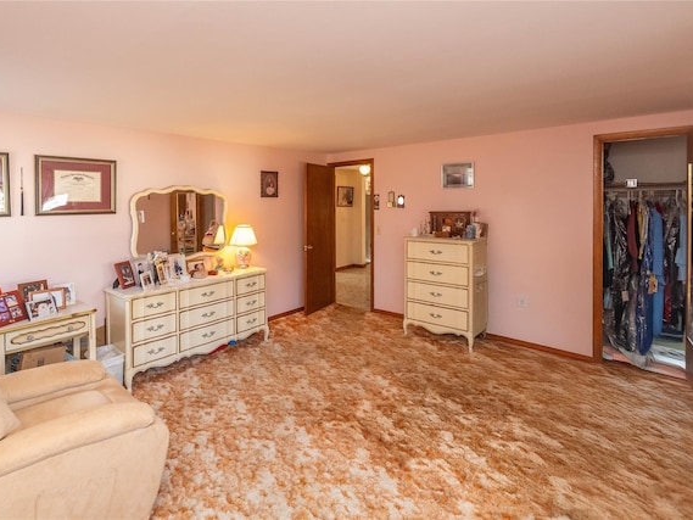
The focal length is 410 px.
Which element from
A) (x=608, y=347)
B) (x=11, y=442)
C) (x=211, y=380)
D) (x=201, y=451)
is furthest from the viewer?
(x=608, y=347)

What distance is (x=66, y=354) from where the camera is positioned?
10.4ft

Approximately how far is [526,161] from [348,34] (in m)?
2.88

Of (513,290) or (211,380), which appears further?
(513,290)

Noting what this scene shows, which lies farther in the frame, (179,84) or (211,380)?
(211,380)

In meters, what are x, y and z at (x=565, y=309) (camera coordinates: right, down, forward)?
(2.09, 0.48, 3.95)

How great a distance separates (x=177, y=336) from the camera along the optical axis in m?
3.56

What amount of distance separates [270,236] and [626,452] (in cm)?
395

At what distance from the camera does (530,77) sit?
93.9 inches

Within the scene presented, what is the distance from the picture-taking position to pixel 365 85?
2481 mm

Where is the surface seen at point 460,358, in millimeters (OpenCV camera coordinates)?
(1083, 934, 3905)

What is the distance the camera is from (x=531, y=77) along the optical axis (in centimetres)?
239

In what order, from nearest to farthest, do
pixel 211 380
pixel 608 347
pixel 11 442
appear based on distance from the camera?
pixel 11 442 < pixel 211 380 < pixel 608 347

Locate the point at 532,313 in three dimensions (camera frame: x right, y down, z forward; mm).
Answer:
(1876, 539, 4157)

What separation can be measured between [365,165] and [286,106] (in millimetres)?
2514

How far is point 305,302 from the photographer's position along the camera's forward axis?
5298mm

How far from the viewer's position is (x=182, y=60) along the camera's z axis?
206cm

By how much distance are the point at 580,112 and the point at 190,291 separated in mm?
3579

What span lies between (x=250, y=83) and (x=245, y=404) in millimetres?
2171

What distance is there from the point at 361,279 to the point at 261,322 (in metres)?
3.69

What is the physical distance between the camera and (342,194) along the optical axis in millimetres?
8828

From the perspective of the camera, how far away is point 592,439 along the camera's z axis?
2.55 m

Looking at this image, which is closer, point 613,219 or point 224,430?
point 224,430
